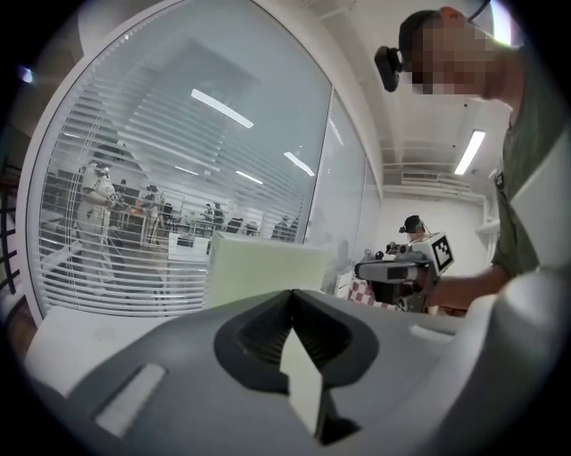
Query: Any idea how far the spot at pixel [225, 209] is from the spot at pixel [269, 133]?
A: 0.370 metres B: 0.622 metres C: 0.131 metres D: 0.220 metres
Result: A
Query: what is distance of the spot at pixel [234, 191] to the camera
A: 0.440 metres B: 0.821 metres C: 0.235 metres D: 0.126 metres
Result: A
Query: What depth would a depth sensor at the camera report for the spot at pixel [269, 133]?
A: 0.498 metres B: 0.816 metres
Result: A
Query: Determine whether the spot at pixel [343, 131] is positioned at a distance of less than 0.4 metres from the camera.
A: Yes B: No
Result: B
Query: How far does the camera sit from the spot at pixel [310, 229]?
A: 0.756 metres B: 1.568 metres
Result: A
